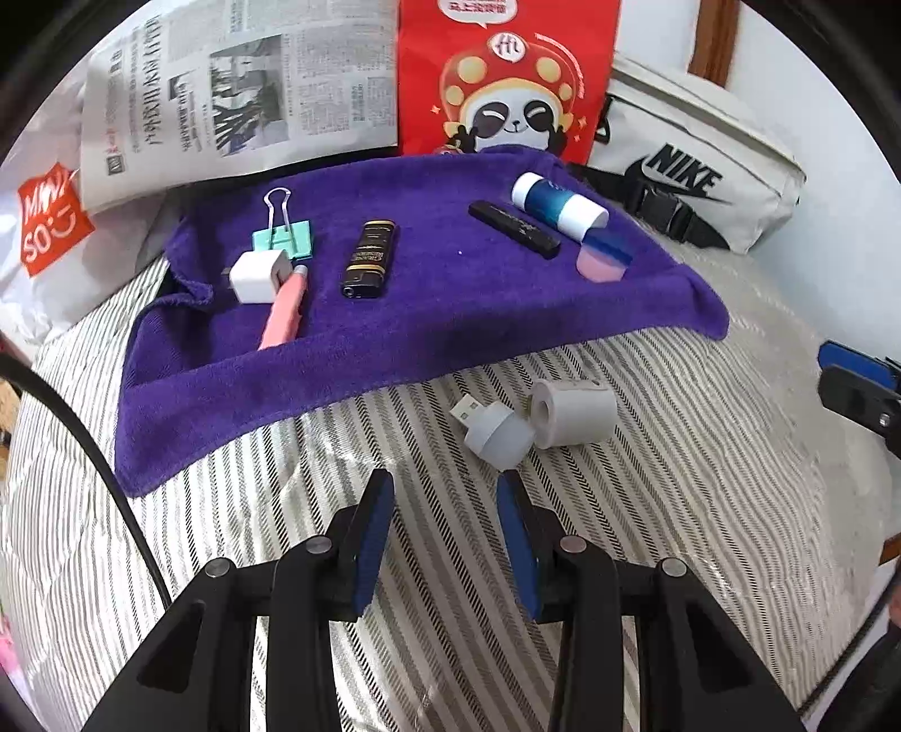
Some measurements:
Question: Camera's view: is leftward or rightward the way to push the blue-and-white bottle at (557, 208) so it ends up touching the green binder clip?
Answer: leftward

Question: Of right or left, which half of the picture contains the green binder clip?
Answer: left

Question: If someone wrongly assumed the dark lighter and the white roll were equally far from the camera, would they underestimate or overestimate how big the white roll is compared with the dark lighter?
Answer: overestimate

Question: Does the right side of the frame lie nearer to the pink-and-blue eraser than the left side does?
Answer: yes

Question: If the robot clears objects from right to left in the image, which does it pick first, the white charger cube at (256, 276) or the white roll?
Answer: the white roll

Question: Which direction, left or right as seen in the image, should the dark lighter be nudged to get it closer to the blue-and-white bottle at (557, 208)?
Answer: right

